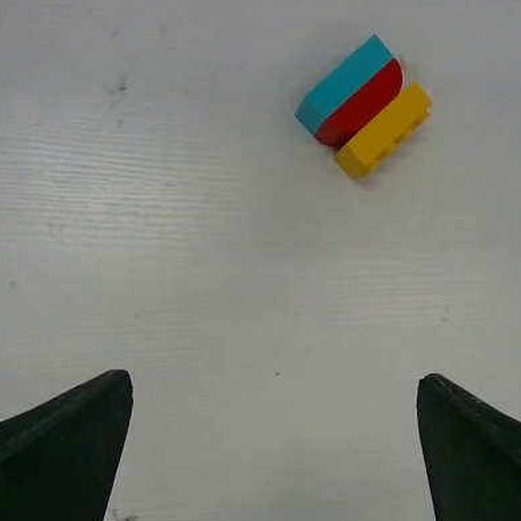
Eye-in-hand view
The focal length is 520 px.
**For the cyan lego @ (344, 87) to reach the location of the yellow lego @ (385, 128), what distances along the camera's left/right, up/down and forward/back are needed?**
1.0 inches to the right, 0.9 inches down and 0.2 inches forward

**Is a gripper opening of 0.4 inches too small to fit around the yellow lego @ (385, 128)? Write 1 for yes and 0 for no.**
1

